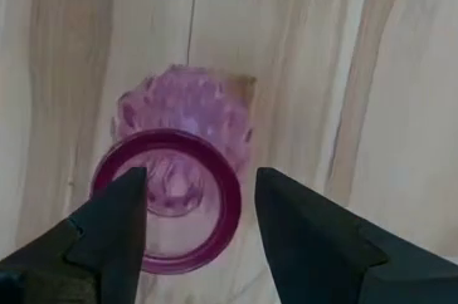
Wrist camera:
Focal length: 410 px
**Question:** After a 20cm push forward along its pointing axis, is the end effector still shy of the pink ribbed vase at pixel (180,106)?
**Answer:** No

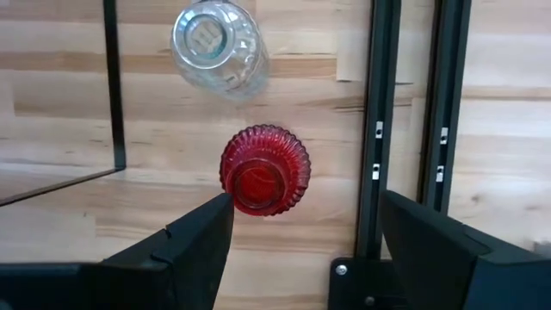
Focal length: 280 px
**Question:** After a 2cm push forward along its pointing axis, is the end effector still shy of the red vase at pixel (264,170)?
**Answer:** Yes

